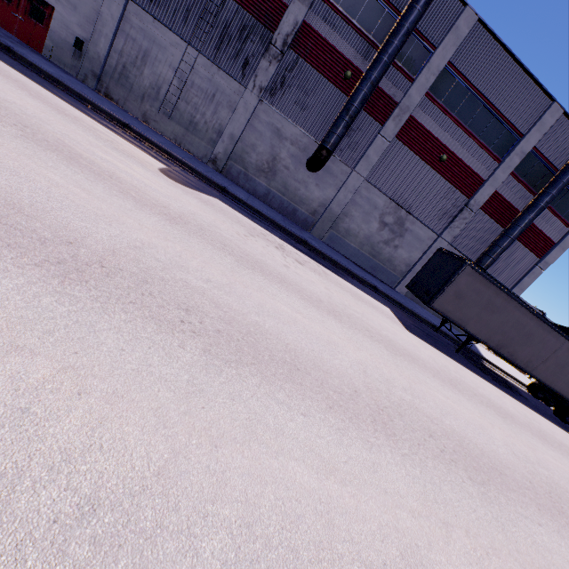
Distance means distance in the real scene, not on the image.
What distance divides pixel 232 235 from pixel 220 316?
4.86 m

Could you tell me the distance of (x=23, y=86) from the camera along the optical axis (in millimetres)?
8992

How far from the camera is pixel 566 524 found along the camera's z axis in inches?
220

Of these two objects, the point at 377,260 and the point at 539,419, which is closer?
the point at 539,419

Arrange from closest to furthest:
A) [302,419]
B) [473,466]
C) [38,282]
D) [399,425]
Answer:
[38,282], [302,419], [399,425], [473,466]

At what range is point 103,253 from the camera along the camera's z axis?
13.4 feet

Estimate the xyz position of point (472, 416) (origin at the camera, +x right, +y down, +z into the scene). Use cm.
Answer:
(516, 362, 781)

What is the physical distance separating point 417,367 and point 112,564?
28.4 ft

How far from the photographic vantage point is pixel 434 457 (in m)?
4.75

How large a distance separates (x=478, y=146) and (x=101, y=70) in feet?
75.7

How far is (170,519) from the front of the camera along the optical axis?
1.96 meters

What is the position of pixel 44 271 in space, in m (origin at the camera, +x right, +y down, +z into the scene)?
(-2.65, -0.14, 3.15)

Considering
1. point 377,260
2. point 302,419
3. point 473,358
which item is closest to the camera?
point 302,419

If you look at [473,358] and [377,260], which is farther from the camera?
[377,260]

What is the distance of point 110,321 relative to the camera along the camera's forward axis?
3109 millimetres

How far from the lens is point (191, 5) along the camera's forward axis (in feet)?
49.5

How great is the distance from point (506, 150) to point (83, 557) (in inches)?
1002

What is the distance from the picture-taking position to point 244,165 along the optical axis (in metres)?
18.2

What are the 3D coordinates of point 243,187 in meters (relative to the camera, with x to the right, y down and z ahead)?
(-2.71, -6.38, 18.66)

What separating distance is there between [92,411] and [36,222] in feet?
9.72

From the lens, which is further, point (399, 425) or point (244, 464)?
point (399, 425)

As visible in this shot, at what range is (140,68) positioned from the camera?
1600 centimetres

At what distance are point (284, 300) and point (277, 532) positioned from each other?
480cm
